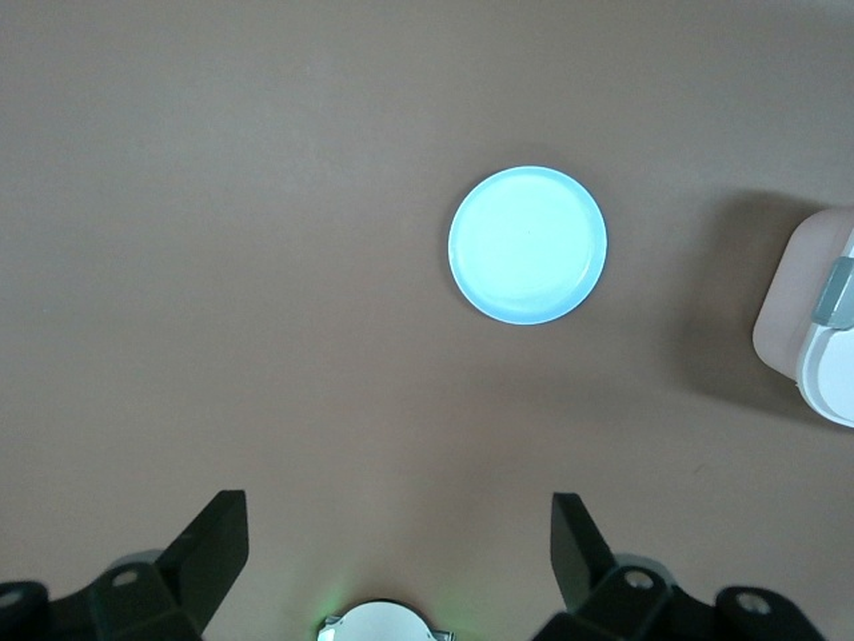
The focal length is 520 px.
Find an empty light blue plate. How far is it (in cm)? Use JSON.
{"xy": [529, 243], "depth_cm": 62.3}
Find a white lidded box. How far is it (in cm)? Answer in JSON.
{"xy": [815, 321], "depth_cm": 48.4}
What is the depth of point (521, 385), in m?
0.66
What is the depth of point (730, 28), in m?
0.57
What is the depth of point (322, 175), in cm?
62.3
